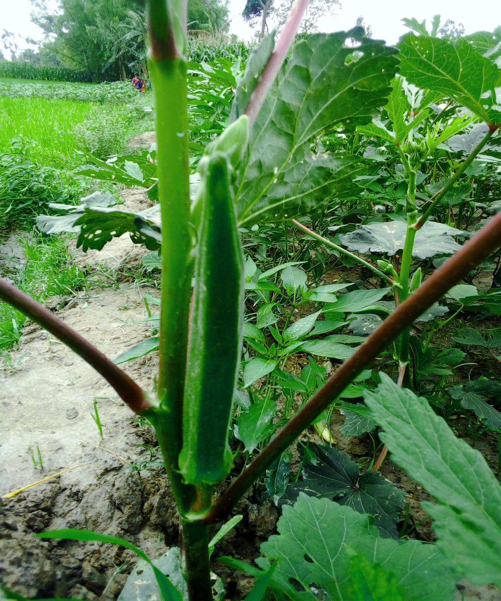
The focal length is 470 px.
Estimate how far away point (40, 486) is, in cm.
38.8
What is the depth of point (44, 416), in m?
0.487
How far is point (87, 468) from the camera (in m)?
0.418
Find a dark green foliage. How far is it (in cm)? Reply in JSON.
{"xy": [349, 487], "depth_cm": 39.8}
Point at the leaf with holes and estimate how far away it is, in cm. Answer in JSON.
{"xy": [305, 118], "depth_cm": 26.2}
